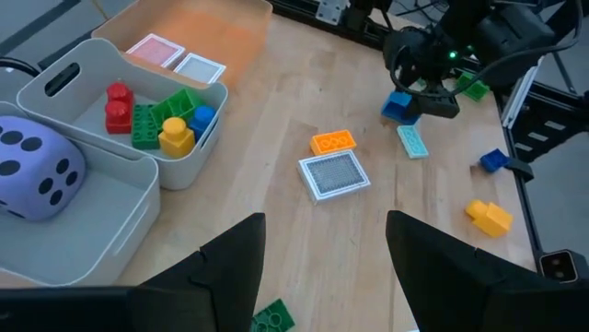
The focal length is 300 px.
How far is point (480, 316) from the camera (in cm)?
5.8
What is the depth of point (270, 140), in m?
0.457
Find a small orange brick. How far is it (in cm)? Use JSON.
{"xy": [328, 143], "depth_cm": 45.4}
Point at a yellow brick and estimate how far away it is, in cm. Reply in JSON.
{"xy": [177, 136], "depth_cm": 36.4}
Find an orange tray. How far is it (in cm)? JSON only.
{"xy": [217, 27], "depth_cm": 57.0}
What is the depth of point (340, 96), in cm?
54.7
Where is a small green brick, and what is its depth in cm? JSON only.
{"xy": [144, 129], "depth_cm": 39.4}
